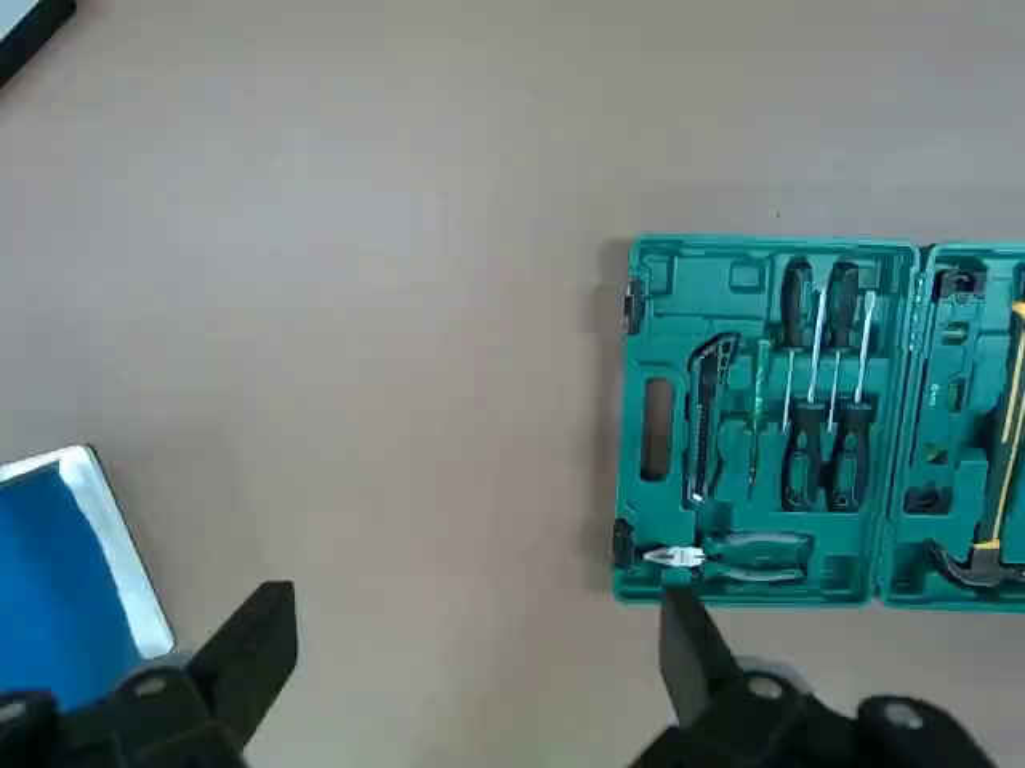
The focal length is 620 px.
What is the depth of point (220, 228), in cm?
57.8
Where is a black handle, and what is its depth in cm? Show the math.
Position in the image: (803, 460)
Edges: (799, 508), (806, 401)
Size in the image = √((806 − 799)² + (508 − 401)²) = 107 px
Real size ≈ 10.5 cm
Depth = focal length × real size / size in the image = 620 × 10.5 / 107 = 60.8 cm
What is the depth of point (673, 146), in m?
0.557
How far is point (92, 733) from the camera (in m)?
0.093
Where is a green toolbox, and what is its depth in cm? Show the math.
Position in the image: (824, 391)
Edges: (817, 603), (827, 240)
Size in the image = √((827 − 817)² + (603 − 240)²) = 363 px
Real size ≈ 35.1 cm
Depth = focal length × real size / size in the image = 620 × 35.1 / 363 = 60.0 cm
